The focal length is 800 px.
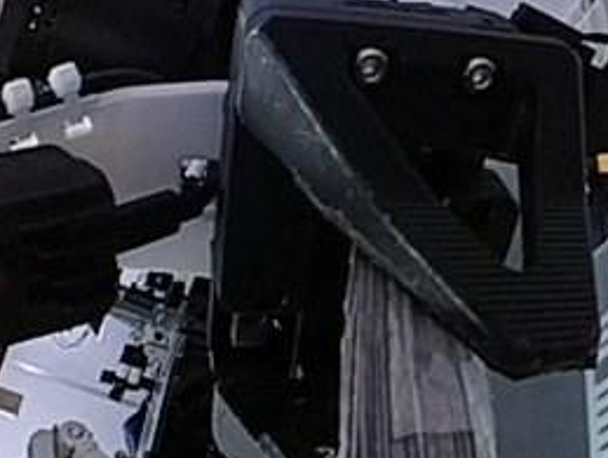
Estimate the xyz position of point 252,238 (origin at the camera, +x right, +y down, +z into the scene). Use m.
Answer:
(-0.011, 0.002, 0.169)

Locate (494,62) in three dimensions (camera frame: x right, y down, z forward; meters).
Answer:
(0.035, -0.031, 0.144)

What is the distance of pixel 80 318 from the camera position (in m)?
0.168

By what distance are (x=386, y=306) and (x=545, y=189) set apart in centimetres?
3.5

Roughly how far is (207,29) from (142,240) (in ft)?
0.272

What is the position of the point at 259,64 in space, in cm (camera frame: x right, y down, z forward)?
(-0.8, -2.9, 13.9)

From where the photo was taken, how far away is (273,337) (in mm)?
195

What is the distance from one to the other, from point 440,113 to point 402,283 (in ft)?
0.144

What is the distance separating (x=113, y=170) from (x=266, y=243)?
0.039 m

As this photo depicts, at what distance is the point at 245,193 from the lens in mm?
164

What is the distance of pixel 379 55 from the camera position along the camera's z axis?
5.52 inches

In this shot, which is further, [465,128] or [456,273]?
[465,128]

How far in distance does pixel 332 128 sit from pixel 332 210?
0.043 ft

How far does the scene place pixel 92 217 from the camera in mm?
157

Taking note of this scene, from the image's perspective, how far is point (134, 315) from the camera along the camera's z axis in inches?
144.98

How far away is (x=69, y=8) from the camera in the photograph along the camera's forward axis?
213 mm

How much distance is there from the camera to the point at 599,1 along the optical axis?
60.8 centimetres

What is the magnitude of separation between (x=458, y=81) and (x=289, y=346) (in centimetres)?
8.1

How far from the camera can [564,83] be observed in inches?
5.64
